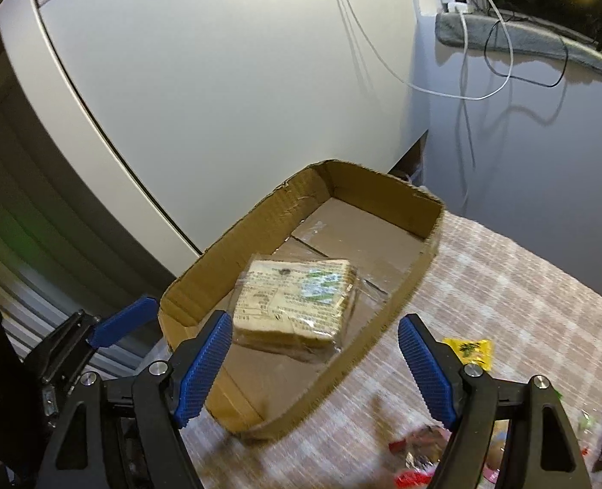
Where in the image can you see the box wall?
(377, 326)

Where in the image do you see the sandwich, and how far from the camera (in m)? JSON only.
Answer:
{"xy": [299, 297], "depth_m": 0.228}

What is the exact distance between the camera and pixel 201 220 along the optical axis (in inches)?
11.45

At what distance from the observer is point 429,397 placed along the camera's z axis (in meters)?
0.071

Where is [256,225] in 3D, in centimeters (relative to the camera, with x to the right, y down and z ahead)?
(-4.9, -2.2, 29.1)

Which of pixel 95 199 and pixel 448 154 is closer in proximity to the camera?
pixel 95 199

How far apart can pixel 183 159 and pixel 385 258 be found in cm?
23.3

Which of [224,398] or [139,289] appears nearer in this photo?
[224,398]

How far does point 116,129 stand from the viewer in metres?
0.180

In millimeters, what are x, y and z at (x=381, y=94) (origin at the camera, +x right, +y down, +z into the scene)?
(148, -281, 419)

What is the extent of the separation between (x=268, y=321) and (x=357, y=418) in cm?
11.4

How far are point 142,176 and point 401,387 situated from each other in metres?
0.303

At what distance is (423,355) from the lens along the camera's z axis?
8.1 cm

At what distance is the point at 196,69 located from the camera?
0.206 metres

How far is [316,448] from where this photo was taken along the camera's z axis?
0.555ft

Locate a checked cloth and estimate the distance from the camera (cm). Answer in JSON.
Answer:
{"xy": [504, 284], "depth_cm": 19.9}

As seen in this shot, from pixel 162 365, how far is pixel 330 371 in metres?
0.126

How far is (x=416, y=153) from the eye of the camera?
2.219 ft

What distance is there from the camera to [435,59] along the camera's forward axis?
1.447 ft

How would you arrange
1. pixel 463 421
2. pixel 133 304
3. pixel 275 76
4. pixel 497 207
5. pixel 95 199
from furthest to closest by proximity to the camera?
1. pixel 497 207
2. pixel 275 76
3. pixel 95 199
4. pixel 133 304
5. pixel 463 421

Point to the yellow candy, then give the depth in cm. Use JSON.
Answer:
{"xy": [470, 351], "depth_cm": 17.2}
